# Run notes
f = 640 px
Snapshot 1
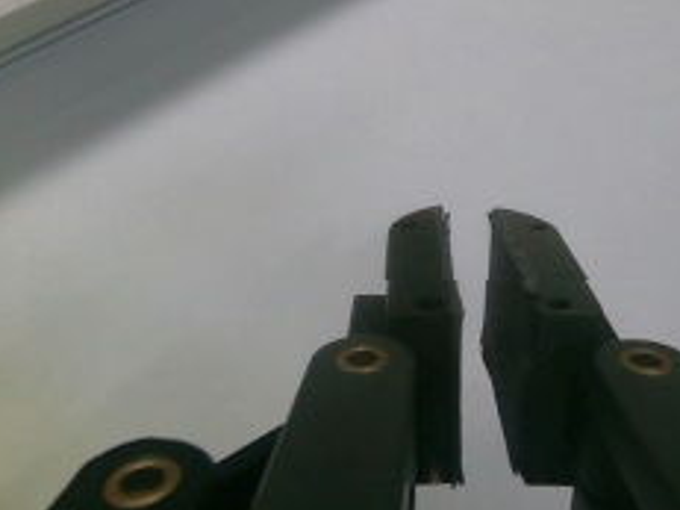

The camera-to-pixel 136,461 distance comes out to 2.6 inches.
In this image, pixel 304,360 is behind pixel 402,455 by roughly 3.7 inches.
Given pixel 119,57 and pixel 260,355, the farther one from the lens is pixel 119,57.
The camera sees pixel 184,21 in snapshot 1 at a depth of 8.5 inches.
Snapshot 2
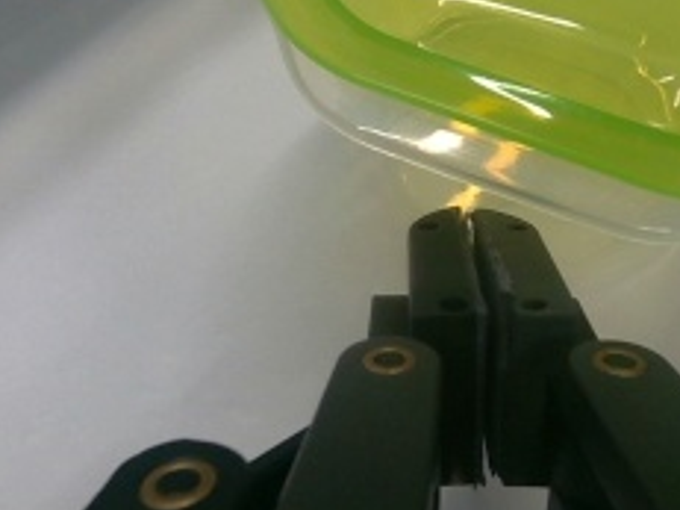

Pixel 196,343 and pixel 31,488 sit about 1.4 inches from each other.
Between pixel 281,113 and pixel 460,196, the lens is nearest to pixel 460,196.
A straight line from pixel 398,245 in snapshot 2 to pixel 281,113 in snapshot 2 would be 1.7 inches long.
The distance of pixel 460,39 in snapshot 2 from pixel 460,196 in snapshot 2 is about 1.7 inches.
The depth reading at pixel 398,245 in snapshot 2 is 5.3 inches.
